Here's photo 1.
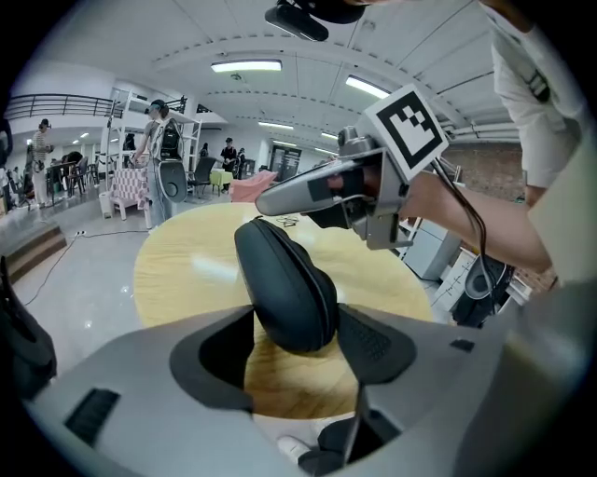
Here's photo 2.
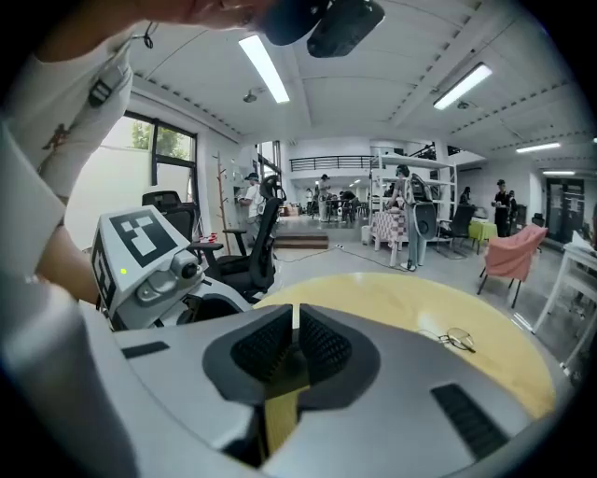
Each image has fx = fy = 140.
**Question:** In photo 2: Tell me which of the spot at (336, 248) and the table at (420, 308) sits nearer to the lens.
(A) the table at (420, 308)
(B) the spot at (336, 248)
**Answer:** (A)

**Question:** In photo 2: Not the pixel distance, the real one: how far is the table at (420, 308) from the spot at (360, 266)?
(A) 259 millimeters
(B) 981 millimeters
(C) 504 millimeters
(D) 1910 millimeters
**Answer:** (D)

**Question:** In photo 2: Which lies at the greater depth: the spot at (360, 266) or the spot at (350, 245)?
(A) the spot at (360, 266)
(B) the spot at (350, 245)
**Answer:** (B)

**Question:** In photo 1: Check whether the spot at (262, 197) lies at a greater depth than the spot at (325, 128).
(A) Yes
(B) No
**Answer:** (B)

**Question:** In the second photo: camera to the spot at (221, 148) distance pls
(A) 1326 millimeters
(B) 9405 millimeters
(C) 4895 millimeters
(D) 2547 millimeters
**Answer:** (D)

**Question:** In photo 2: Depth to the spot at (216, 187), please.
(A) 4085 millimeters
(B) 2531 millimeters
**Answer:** (B)

